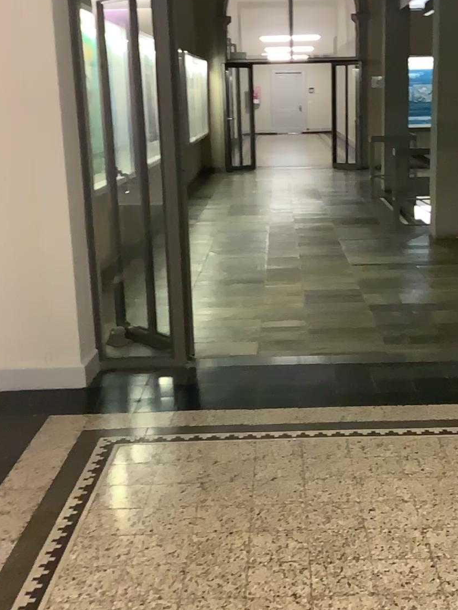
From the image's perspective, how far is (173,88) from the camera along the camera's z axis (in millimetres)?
4803

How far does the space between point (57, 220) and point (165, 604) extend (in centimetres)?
235

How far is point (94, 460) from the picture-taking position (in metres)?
3.75

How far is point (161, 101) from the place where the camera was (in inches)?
189

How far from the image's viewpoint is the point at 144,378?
4.63m

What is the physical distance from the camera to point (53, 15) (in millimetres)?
4270

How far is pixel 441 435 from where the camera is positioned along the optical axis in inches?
152

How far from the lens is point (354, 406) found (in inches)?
167

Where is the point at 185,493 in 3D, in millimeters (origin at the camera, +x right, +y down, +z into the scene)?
(-163, 721, 3405)

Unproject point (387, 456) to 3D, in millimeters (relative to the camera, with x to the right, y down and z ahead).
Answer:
(667, 635, 3668)

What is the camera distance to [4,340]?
15.4 ft

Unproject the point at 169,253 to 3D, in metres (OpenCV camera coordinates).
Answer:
(-0.33, -0.28, 4.92)

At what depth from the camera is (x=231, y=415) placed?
4.23 meters
